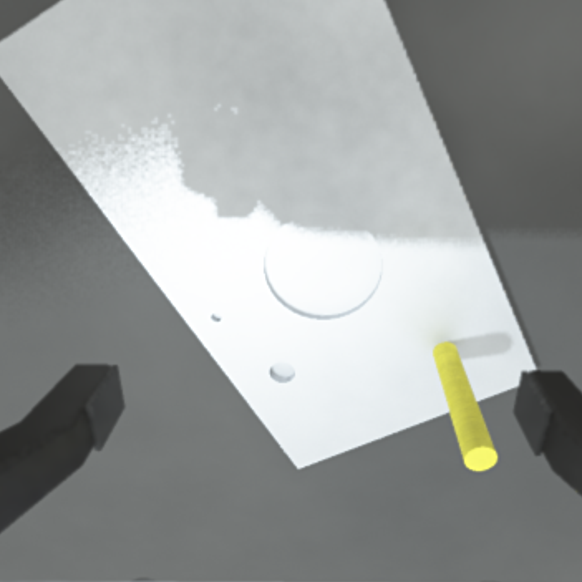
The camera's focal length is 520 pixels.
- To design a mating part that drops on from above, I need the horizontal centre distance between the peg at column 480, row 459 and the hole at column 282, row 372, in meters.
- about 0.066 meters
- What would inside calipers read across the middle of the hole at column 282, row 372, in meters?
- about 0.011 meters
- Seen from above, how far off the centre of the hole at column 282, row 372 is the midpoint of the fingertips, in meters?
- about 0.060 meters
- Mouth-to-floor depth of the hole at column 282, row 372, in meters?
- about 0.004 meters
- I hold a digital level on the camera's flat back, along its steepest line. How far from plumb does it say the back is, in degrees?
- about 61 degrees
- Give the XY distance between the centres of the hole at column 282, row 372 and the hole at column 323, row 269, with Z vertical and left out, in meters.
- about 0.050 meters
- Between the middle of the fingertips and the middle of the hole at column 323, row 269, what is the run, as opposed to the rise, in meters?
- about 0.010 meters
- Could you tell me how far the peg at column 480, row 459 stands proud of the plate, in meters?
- about 0.056 meters
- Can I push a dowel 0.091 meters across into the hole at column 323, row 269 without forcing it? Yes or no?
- no
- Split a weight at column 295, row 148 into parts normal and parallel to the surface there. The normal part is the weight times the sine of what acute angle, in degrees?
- about 90 degrees
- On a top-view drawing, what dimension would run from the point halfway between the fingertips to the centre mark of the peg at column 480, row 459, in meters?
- about 0.067 meters
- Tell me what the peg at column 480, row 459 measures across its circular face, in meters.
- about 0.010 meters
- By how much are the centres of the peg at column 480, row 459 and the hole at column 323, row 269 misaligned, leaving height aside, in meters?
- about 0.061 meters
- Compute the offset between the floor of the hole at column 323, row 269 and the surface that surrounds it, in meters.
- about 0.003 meters
